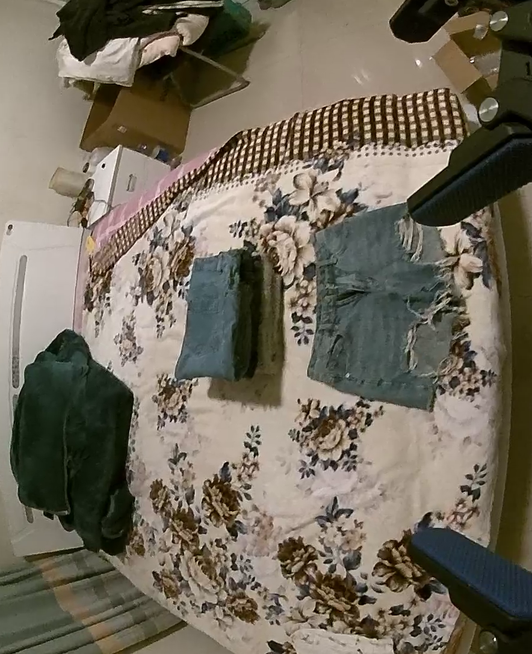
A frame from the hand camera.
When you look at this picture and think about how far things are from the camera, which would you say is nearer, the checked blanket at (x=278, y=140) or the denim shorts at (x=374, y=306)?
The denim shorts
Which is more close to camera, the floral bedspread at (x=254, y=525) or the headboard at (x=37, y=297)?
The floral bedspread
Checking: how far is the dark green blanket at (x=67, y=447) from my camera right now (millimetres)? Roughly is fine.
1408 mm
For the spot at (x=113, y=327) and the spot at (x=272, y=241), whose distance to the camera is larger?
The spot at (x=113, y=327)
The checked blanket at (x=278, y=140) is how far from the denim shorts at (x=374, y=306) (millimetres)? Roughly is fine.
638 mm
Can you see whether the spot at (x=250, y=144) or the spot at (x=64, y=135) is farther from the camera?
The spot at (x=64, y=135)
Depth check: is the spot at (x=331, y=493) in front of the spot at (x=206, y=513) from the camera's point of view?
Yep
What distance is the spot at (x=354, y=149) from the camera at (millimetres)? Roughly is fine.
917 mm
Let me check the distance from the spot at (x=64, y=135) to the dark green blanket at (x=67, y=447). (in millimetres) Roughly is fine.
2038 mm
